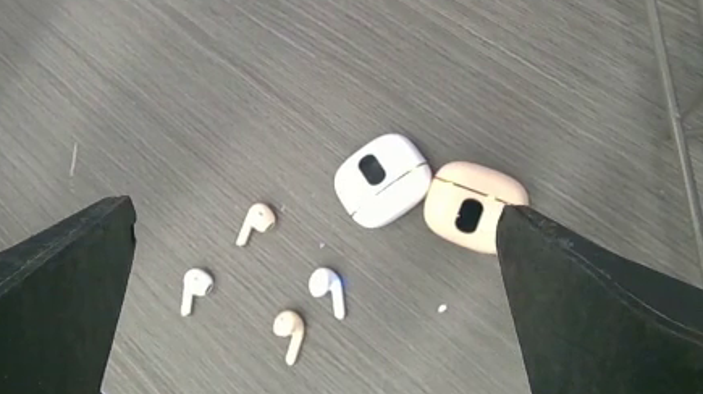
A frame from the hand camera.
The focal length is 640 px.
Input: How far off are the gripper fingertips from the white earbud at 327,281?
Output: approx. 0.23 metres
